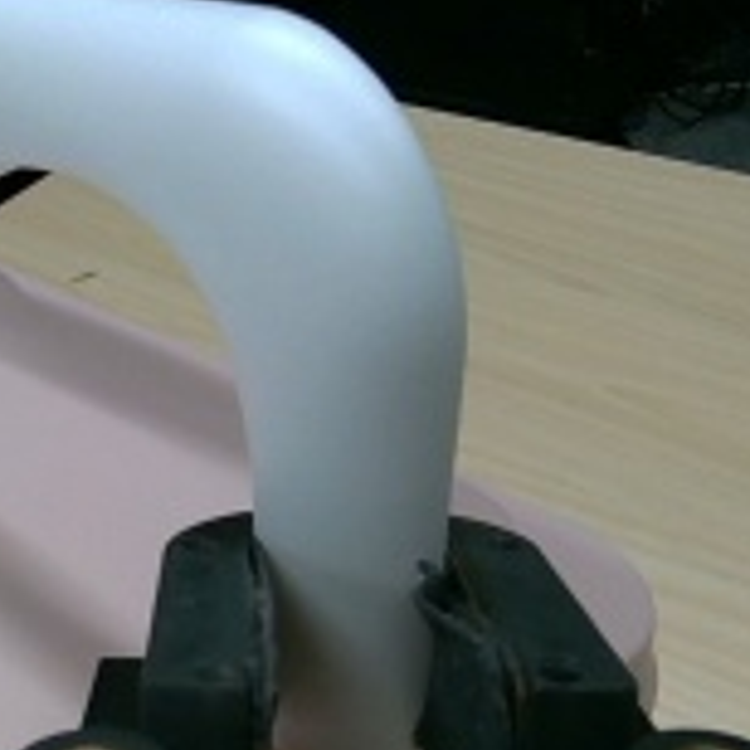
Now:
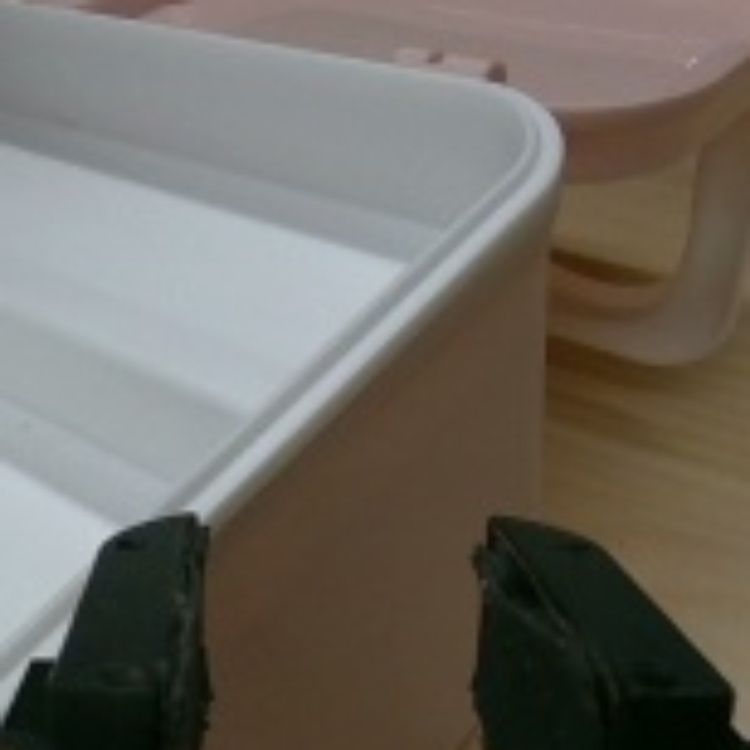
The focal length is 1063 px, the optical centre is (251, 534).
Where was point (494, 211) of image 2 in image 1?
out of view
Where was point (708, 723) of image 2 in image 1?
on the gripper
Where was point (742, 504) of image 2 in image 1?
out of view
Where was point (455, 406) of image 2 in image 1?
out of view
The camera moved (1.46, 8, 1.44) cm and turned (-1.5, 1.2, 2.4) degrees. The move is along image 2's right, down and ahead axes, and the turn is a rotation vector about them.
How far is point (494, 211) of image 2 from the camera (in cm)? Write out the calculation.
In image 1: out of view, so can't triangulate
Depth ≈ 14.8 cm
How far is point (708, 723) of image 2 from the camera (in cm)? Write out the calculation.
In image 1: it moves with the camera, so can't triangulate
Depth ≈ 7.1 cm
